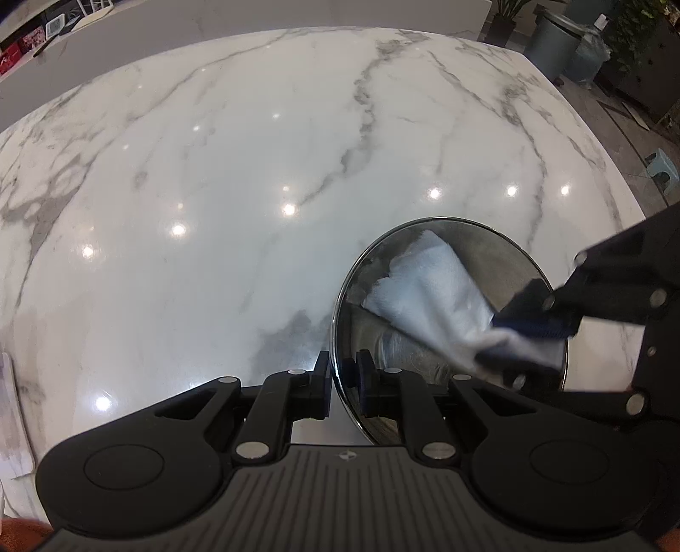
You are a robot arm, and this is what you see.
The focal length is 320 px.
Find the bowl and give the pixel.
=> (x=480, y=246)
